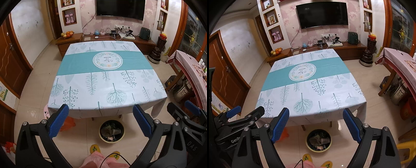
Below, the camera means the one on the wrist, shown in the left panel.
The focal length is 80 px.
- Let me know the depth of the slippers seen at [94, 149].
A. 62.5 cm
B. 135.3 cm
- A
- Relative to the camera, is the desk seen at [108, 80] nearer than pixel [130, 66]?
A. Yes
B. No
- A
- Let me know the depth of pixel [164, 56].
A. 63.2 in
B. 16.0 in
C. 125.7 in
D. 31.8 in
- A
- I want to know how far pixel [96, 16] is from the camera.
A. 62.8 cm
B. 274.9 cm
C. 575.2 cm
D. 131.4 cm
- D
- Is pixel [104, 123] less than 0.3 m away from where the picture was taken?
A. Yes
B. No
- B
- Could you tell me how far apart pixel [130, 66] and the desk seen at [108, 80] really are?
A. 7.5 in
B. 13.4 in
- A
